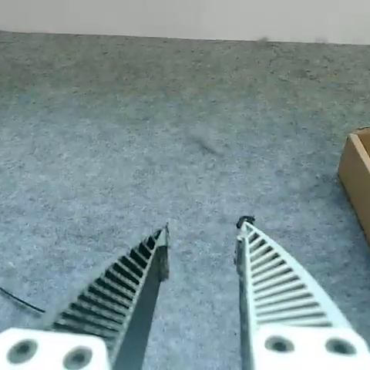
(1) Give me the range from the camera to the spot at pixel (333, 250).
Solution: I'd estimate 23.8 centimetres.
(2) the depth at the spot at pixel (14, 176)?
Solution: Close to 30.2 centimetres.
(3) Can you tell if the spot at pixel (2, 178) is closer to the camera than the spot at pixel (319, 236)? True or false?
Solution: false
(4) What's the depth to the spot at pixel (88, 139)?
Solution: It's 32.6 centimetres away.
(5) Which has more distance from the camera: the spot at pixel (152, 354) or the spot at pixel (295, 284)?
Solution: The spot at pixel (152, 354) lies farther out.
